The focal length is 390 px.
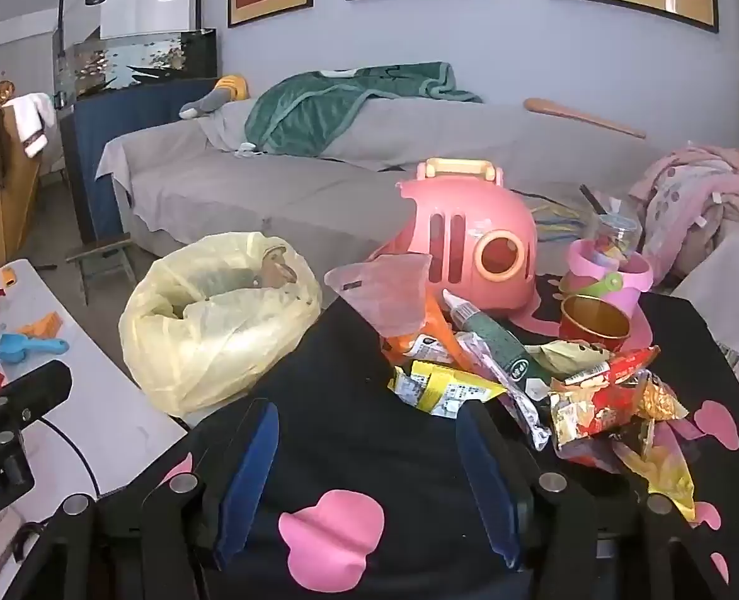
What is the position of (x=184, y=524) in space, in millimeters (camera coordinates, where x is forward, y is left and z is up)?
(61, 36, -44)

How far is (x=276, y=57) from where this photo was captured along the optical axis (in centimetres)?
178.5

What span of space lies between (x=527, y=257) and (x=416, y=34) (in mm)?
1431

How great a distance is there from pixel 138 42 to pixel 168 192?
1271mm

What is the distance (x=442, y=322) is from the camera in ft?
0.765

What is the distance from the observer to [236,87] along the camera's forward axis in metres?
1.948

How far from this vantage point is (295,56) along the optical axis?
5.669ft

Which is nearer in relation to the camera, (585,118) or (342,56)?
(585,118)

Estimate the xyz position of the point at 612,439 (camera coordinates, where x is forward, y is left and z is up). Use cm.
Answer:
(23.7, -18.4, -10.4)

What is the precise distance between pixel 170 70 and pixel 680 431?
2.653m

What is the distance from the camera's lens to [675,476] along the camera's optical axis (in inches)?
7.53

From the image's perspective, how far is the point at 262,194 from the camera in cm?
118.2

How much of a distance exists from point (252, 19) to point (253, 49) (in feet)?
0.641

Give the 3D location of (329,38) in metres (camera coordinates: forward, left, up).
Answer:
(1.583, 0.194, 1.283)

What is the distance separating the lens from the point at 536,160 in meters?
1.123

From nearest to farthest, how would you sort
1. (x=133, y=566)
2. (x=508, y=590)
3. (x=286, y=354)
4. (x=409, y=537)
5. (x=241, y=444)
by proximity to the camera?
(x=133, y=566) < (x=241, y=444) < (x=508, y=590) < (x=409, y=537) < (x=286, y=354)

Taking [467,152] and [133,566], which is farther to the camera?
[467,152]

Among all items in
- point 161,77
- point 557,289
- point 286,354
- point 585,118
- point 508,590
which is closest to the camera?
point 508,590

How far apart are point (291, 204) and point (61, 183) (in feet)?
13.168

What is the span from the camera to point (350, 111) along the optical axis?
142.7cm

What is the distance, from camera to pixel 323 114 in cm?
150.0

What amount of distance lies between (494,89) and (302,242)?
984 millimetres

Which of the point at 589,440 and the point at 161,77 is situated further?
the point at 161,77
